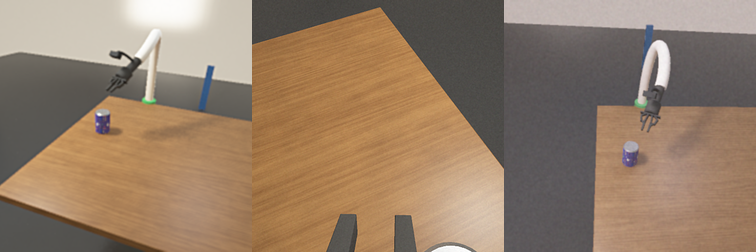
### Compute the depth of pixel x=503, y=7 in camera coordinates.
1.96 metres

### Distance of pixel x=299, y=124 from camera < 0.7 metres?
Yep

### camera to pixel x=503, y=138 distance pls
1.36 metres

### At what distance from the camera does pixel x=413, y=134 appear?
0.44 metres

